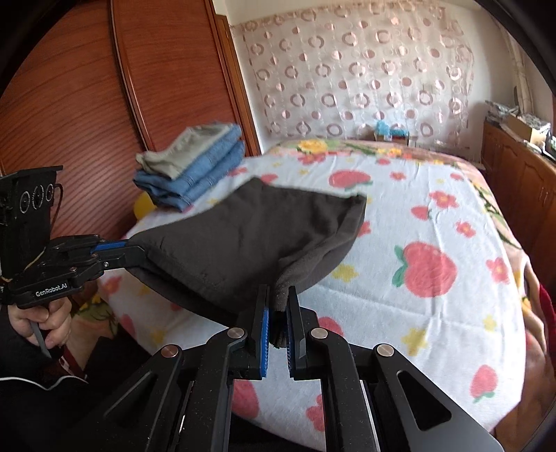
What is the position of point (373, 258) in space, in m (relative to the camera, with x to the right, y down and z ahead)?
(0.104, 0.020, 0.222)

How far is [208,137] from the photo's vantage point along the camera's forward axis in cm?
45.6

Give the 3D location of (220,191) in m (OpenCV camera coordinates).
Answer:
(-0.120, -0.100, 0.433)

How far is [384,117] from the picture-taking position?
1.507 meters

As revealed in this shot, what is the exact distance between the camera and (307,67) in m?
1.466

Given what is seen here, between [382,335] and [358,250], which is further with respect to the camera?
[358,250]

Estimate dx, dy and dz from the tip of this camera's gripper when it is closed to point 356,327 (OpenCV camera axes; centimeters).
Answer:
(6.6, 3.9, 4.1)

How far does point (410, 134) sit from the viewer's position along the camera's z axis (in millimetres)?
1480

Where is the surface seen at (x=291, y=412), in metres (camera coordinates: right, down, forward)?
(0.010, 0.129, 0.126)

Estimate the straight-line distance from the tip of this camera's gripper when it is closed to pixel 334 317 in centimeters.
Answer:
8.0

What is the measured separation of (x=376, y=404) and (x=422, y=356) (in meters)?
0.121

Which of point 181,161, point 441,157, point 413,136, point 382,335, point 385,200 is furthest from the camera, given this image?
point 413,136

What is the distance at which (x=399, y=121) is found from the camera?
1460mm

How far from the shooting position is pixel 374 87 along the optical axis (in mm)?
1360

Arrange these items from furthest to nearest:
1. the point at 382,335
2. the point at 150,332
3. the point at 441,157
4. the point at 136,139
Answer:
the point at 441,157 > the point at 136,139 > the point at 150,332 > the point at 382,335

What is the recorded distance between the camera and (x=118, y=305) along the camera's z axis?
0.780 ft

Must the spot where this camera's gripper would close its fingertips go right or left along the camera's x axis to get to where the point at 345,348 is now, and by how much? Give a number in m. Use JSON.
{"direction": "right", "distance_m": 0.022}

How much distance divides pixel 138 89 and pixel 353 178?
0.886 m

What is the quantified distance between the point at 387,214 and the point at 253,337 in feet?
0.860

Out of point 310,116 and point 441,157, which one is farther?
point 310,116

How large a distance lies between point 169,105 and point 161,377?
1038 mm

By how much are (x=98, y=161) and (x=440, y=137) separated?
230.5 cm

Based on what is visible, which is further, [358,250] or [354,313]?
[358,250]

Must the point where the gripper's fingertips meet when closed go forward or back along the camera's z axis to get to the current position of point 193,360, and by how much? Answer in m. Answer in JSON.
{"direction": "back", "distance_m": 0.062}

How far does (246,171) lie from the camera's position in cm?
48.2

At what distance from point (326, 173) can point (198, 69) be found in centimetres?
98.9

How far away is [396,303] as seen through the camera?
0.175 metres
